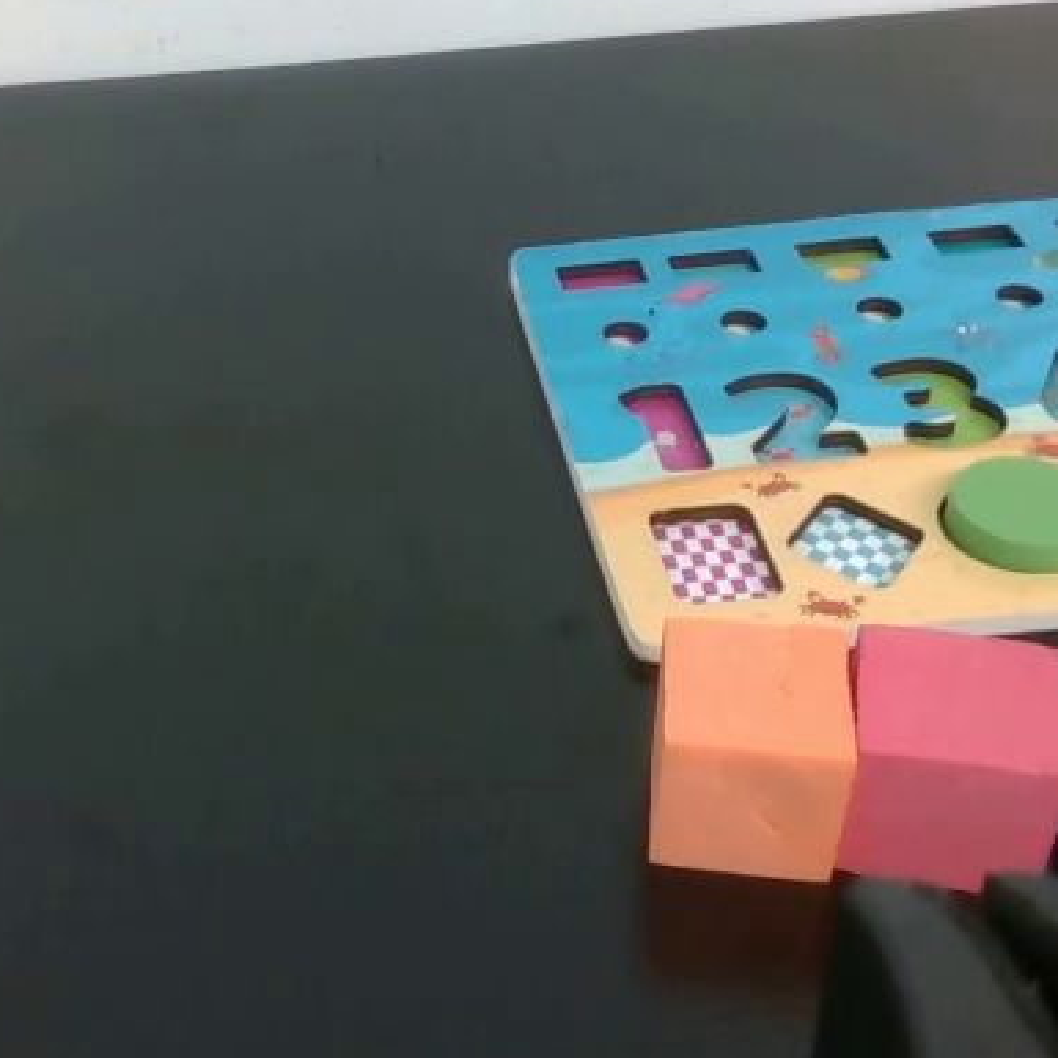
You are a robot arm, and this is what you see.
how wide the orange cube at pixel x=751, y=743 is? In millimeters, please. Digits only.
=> 38
